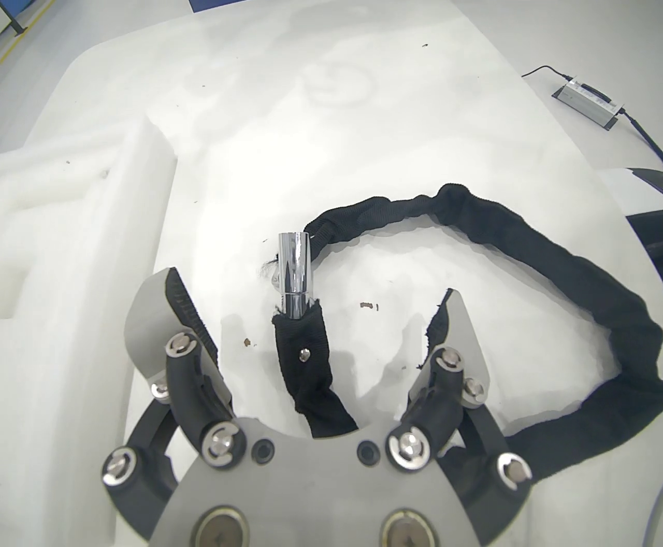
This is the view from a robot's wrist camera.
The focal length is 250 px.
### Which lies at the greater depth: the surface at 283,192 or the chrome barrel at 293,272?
the surface at 283,192

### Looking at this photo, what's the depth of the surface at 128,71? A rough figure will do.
318mm

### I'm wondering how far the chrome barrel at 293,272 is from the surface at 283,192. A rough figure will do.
108mm

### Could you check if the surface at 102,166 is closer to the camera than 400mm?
yes

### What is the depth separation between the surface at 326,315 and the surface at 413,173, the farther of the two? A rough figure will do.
39mm

